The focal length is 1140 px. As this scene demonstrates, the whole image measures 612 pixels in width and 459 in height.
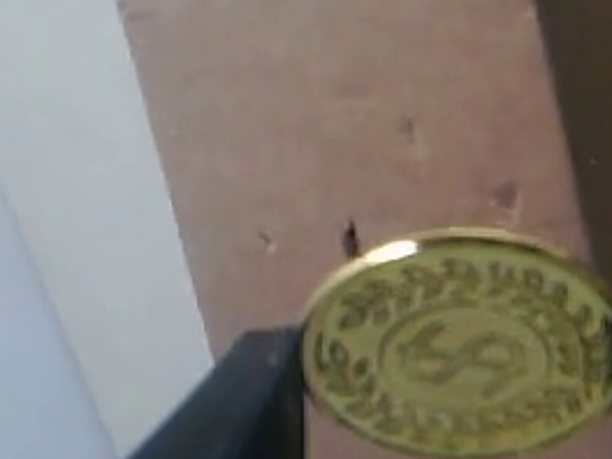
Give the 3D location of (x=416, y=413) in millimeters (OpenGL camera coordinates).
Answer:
(11, -19, -120)

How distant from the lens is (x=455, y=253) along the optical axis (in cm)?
10.9

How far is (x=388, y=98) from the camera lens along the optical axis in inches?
9.20

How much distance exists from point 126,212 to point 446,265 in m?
0.420

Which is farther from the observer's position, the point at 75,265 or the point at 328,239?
the point at 75,265

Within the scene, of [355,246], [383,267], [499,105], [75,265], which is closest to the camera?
[383,267]

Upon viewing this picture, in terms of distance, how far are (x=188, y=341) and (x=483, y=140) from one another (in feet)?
1.038

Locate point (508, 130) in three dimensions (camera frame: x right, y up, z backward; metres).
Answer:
(0.038, 0.018, -0.213)

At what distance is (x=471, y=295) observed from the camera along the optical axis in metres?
0.111

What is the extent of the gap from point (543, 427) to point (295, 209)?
15.2cm

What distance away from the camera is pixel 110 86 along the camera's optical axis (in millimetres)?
498

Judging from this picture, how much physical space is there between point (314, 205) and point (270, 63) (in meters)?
0.033

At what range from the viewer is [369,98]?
23.8 centimetres

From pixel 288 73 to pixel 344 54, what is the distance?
0.062ft

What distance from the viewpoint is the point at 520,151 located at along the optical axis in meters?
0.213

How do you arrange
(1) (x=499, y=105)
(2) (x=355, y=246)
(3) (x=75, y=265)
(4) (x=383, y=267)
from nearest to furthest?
(4) (x=383, y=267), (1) (x=499, y=105), (2) (x=355, y=246), (3) (x=75, y=265)

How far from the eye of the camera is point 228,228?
0.288m

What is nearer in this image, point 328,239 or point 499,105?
point 499,105

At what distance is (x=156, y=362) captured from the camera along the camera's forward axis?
542mm

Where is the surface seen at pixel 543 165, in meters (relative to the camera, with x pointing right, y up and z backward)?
(0.044, 0.012, -0.210)

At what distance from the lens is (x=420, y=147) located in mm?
231

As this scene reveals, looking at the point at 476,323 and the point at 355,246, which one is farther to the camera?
the point at 355,246
